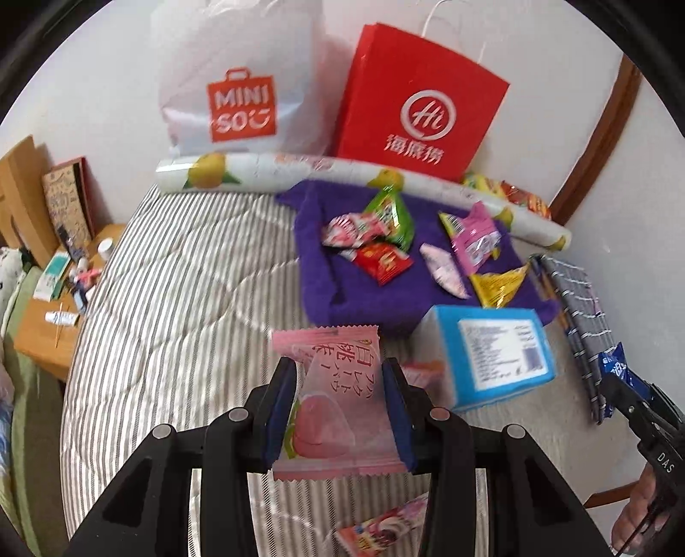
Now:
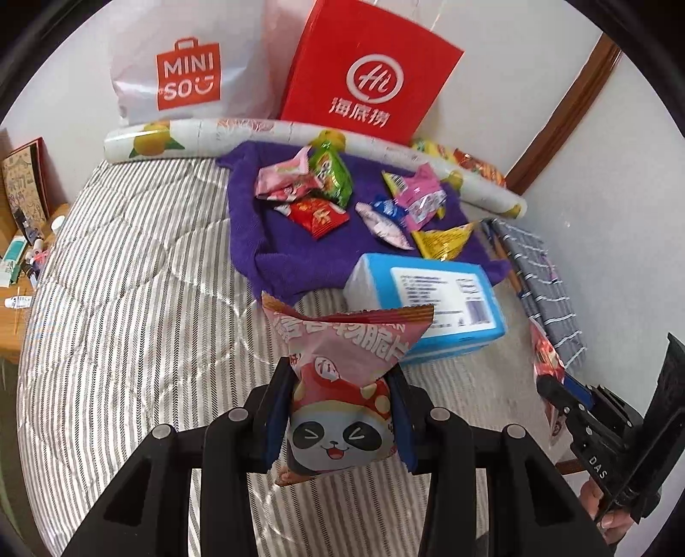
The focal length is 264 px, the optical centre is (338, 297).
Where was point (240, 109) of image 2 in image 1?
[297, 144]
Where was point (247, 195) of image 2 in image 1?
[314, 240]
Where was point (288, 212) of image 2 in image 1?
[352, 257]
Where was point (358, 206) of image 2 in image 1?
[420, 250]
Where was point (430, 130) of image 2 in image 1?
[478, 163]
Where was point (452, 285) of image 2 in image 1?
[511, 334]
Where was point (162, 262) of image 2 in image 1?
[226, 304]
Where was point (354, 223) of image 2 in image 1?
[416, 268]
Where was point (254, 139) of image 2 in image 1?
[314, 178]
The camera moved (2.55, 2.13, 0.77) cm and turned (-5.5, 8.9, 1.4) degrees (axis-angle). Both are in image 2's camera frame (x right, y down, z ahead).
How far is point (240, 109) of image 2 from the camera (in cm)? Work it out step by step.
Same point in image 1: (297, 144)
Lens distortion: too large to triangulate
Depth by eye ≈ 27.4 cm
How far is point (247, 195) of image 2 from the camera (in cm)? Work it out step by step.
Same point in image 1: (314, 240)
Lens distortion: too large to triangulate
Depth by eye ≈ 23.1 cm
